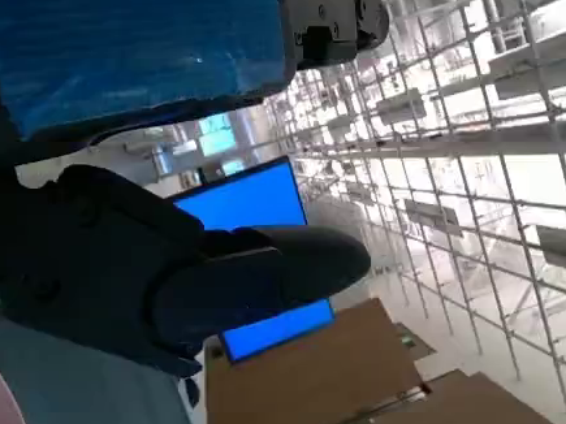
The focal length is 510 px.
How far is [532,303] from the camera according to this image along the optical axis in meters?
3.595

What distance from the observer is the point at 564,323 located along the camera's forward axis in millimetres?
3345

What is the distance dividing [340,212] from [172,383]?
480.8 centimetres

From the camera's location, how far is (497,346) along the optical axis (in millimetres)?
4059

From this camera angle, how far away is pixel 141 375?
3.552 feet

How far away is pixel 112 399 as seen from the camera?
1.072 metres

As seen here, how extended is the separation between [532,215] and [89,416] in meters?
3.056

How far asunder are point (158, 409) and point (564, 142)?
8.226 feet

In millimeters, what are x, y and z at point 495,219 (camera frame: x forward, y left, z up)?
(3675, -1544, -51)

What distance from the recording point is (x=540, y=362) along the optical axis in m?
3.613

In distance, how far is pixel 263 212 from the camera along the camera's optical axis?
1372mm

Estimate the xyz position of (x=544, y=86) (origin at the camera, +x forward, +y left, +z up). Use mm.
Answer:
(2775, -1466, 704)

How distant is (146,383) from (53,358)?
192mm

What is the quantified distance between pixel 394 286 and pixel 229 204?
4.384 meters

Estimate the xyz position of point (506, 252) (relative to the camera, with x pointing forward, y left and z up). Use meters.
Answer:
(3.693, -1.635, -0.298)

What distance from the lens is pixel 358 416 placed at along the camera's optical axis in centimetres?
364.5

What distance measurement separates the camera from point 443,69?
372.2cm
